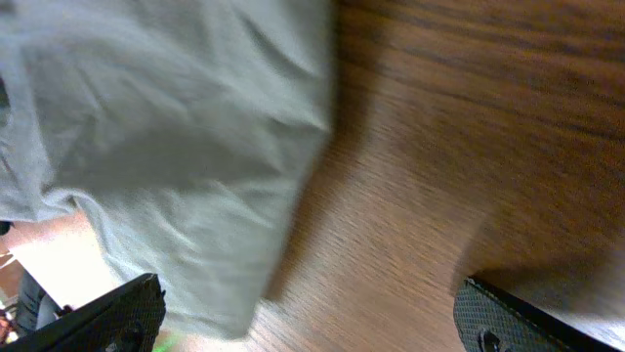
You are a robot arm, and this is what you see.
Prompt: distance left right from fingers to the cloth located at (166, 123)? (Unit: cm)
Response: left 6.6

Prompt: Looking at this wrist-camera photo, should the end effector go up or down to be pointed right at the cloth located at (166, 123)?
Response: up

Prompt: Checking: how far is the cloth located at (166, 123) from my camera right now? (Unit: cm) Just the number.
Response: 14.4

